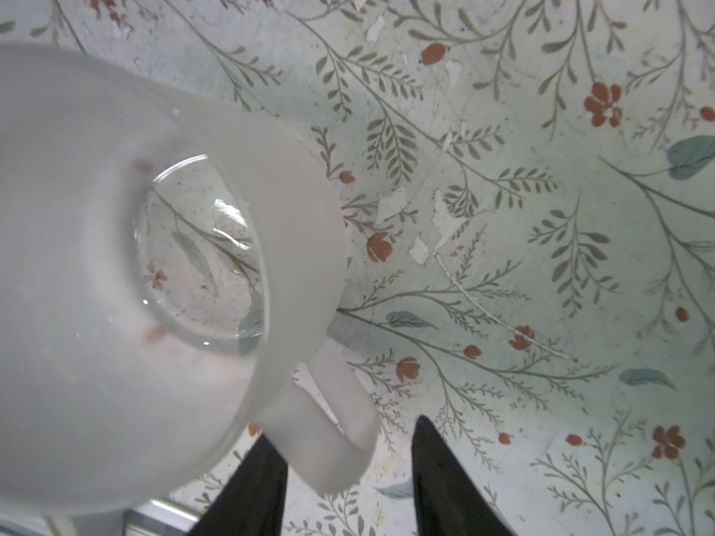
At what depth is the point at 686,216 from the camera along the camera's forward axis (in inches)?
5.66

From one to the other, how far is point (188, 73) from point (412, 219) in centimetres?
11.0

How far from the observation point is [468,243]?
139 mm

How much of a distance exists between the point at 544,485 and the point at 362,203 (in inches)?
6.52

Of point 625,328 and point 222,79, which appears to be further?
point 625,328

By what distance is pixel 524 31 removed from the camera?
0.418ft

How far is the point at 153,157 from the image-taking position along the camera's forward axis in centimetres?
12.5

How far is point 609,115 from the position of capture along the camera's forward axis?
0.442ft

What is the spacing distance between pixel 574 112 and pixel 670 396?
143 millimetres

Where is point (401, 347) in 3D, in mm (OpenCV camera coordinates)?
(21, 35, 144)

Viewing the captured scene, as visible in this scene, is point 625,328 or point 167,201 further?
point 625,328

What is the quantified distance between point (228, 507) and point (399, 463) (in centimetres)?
11.4

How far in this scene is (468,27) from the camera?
0.412ft

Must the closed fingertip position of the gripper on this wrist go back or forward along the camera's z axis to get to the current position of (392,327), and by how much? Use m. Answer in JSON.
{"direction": "forward", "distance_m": 0.047}

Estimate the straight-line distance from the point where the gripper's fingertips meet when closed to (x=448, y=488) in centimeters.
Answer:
3.5

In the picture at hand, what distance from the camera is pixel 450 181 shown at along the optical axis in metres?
0.135

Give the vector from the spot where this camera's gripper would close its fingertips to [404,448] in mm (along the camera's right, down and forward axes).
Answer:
(26, 36, 57)

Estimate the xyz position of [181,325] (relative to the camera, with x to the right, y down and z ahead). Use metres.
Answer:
(-0.080, 0.024, 0.136)

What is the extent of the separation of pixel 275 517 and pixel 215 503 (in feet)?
0.082

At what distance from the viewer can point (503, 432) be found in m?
0.154

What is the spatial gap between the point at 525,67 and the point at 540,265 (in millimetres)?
82

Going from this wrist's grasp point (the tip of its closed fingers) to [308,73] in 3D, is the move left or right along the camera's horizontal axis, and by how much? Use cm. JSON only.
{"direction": "left", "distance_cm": 1.8}

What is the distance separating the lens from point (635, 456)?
0.161 meters

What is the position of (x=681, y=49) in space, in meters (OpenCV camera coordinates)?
(0.142, -0.090, 0.133)
